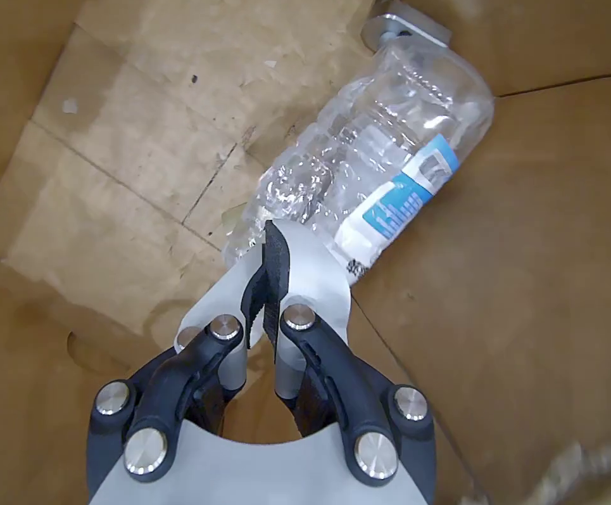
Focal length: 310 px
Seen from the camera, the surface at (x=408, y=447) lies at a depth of 6.7 cm.
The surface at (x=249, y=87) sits 16.9 cm from the camera.
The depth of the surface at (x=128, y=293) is 19.7 cm.
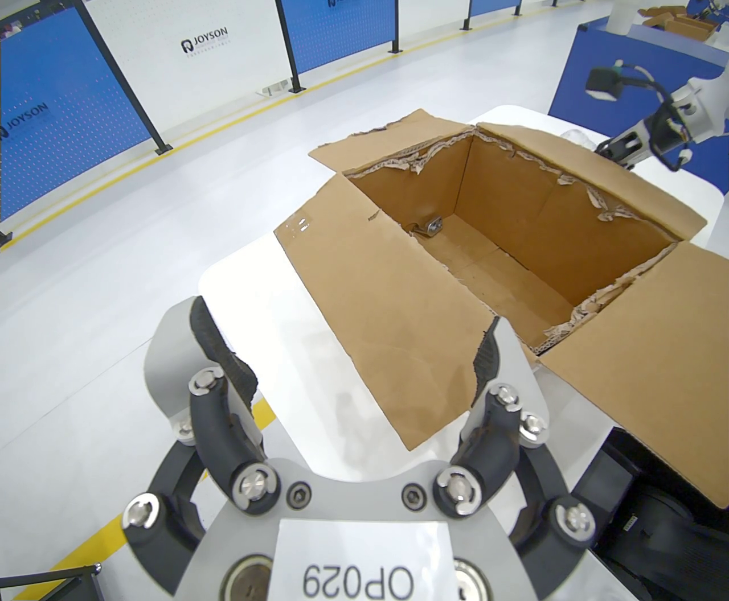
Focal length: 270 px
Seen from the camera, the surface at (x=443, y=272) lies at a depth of 23.5 cm.
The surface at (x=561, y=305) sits 38.9 cm from the camera.
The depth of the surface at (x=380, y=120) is 208.6 cm.
